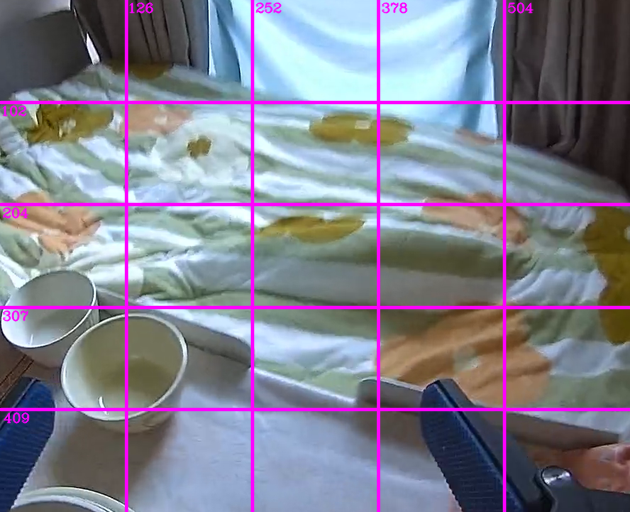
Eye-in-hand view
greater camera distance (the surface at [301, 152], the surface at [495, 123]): The surface at [495, 123].
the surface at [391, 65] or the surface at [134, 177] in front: The surface at [134, 177].
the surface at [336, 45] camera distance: 156 cm.
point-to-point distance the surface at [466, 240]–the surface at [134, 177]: 82 cm.
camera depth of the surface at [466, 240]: 79 cm.
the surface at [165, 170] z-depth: 108 cm.
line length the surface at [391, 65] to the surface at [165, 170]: 98 cm.
